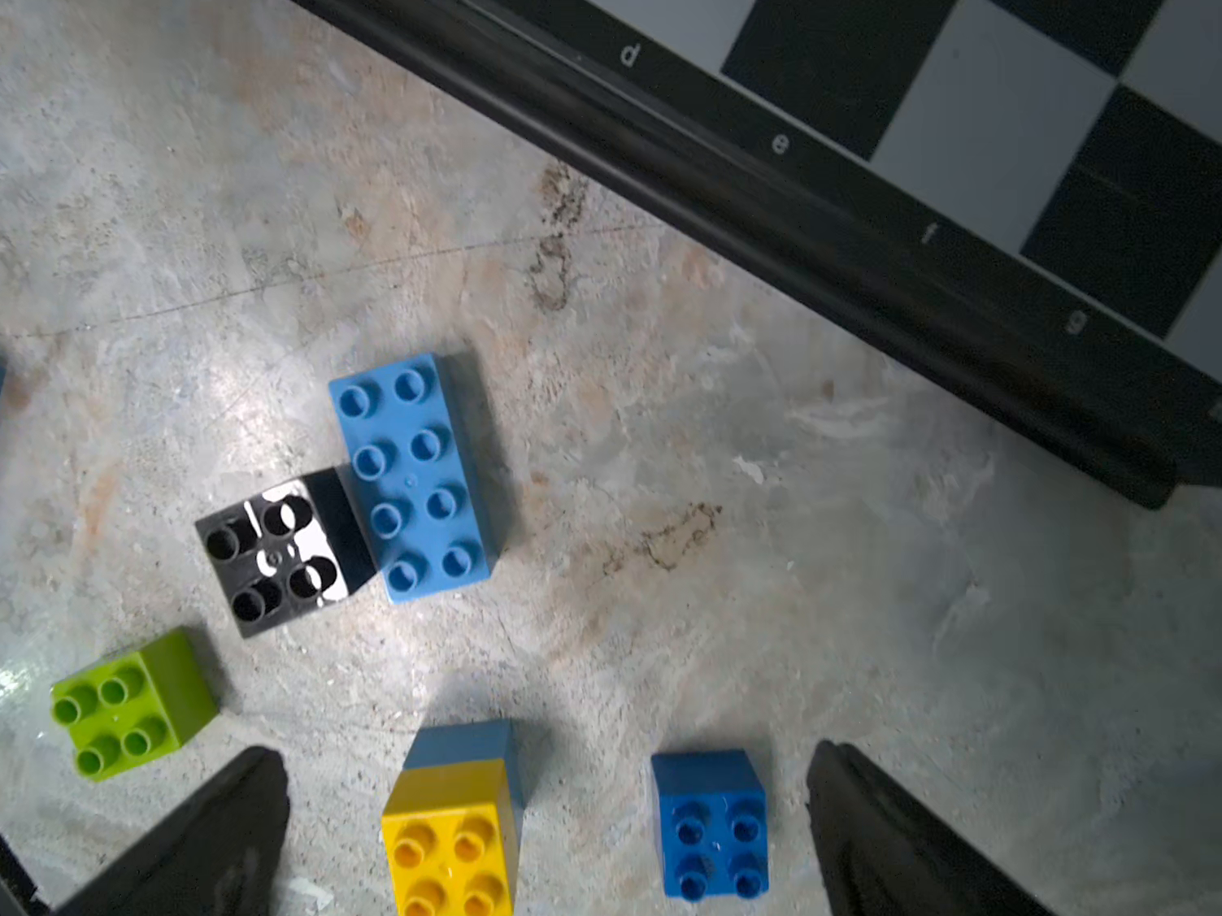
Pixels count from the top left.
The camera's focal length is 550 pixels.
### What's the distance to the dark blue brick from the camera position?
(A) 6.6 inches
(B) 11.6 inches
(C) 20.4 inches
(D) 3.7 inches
(A)

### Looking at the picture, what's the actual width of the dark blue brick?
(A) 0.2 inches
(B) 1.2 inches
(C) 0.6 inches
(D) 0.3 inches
(B)

